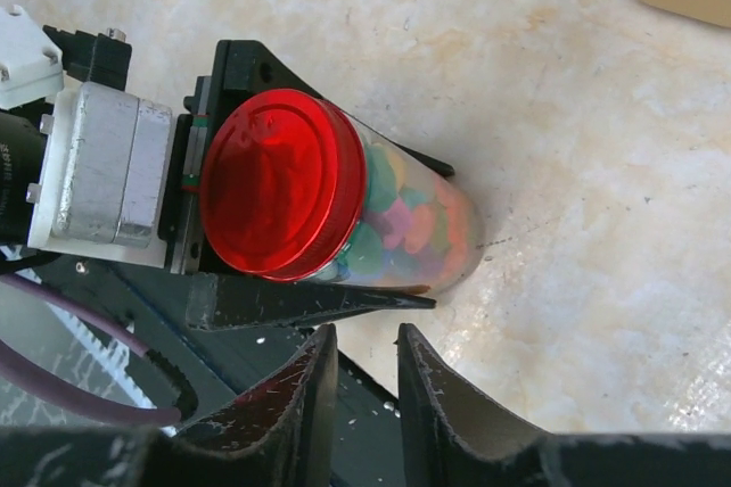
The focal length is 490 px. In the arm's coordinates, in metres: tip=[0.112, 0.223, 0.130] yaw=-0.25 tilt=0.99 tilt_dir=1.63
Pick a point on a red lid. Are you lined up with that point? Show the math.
Red lid: at (285, 166)
Where the gripper would land if lowered straight down: (469, 314)
Gap right in the picture ≈ -0.025 m
Gap up in the picture ≈ 0.050 m
Picture right, in the arm's axes = (cos(yaw), sin(yaw)) = (cos(-0.25), sin(-0.25)) = (0.969, -0.247)
Picture up, in the arm's axes = (-sin(yaw), cos(yaw)) = (0.247, 0.969)
Move = gap right × picture right + gap up × picture up = -0.025 × (0.969, -0.247) + 0.050 × (0.247, 0.969) = (-0.012, 0.055) m
New position = tip + move = (0.112, 0.223) + (-0.012, 0.055) = (0.100, 0.278) m
Distance to move = √((-0.012)² + 0.055²) = 0.056 m
Lined up (within 0.02 m)? 0.056 ≥ 0.02, so no
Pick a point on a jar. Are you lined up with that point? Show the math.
Jar: at (328, 209)
Where the gripper would land if lowered straight down: (469, 314)
Gap right in the picture ≈ -0.009 m
Gap up in the picture ≈ 0.036 m
Picture right, in the arm's axes = (cos(yaw), sin(yaw)) = (cos(-0.25), sin(-0.25)) = (0.969, -0.247)
Picture up, in the arm's axes = (-sin(yaw), cos(yaw)) = (0.247, 0.969)
Move = gap right × picture right + gap up × picture up = -0.009 × (0.969, -0.247) + 0.036 × (0.247, 0.969) = (0.000, 0.037) m
New position = tip + move = (0.112, 0.223) + (0.000, 0.037) = (0.112, 0.260) m
Distance to move = √(0.000² + 0.037²) = 0.037 m
Lined up (within 0.02 m)? 0.037 ≥ 0.02, so no
